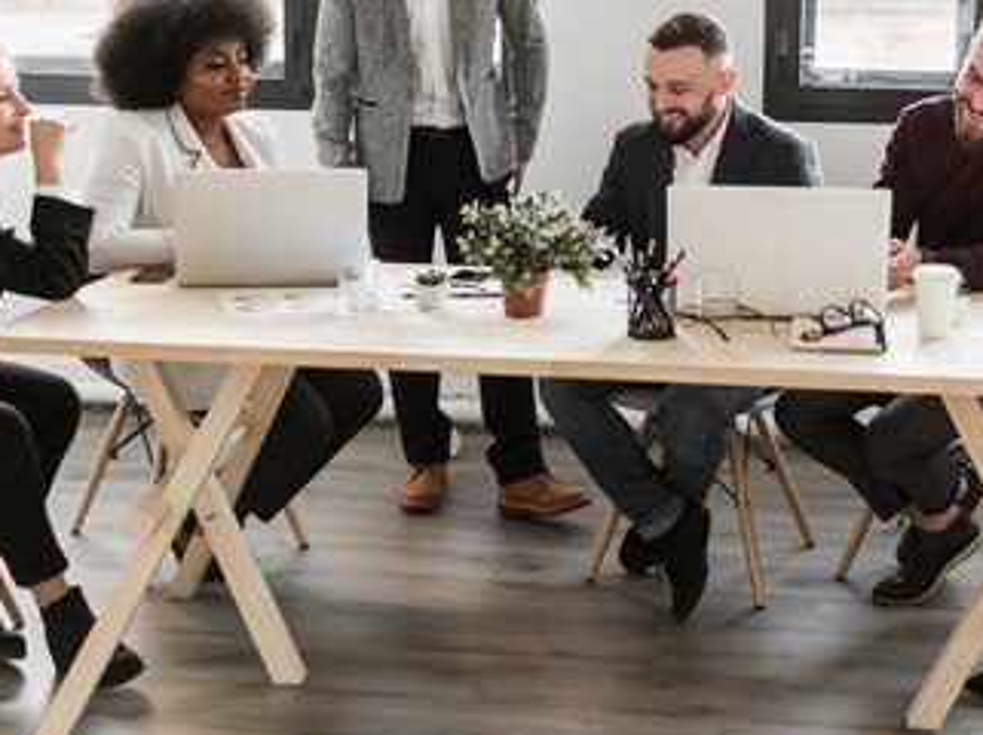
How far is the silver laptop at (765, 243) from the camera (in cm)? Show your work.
Edge pixels: (667, 250), (889, 253)
True size ≈ 39.4 cm
Size in pixels = √((889 − 667)² + (253 − 250)²) = 222 px
Focal length ≈ 1690 px
Distance = focal length × true size ÷ size in pixels = 1690 × 39.4 ÷ 222 = 299.9 cm
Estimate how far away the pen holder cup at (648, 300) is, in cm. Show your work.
Edge pixels: (651, 269), (651, 341)
True size ≈ 12.5 cm
Size in pixels = 341 − 269 = 72 px
Distance = focal length × true size ÷ size in pixels = 1690 × 12.5 ÷ 72 = 293.4 cm
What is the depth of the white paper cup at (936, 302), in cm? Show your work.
Edge pixels: (936, 264), (936, 341)
True size ≈ 13.3 cm
Size in pixels = 341 − 264 = 77 px
Distance = focal length × true size ÷ size in pixels = 1690 × 13.3 ÷ 77 = 291.9 cm
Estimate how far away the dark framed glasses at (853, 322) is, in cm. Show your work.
Edge pixels: (816, 325), (885, 325)
True size ≈ 12.0 cm
Size in pixels = 885 − 816 = 69 px
Distance = focal length × true size ÷ size in pixels = 1690 × 12.0 ÷ 69 = 293.9 cm
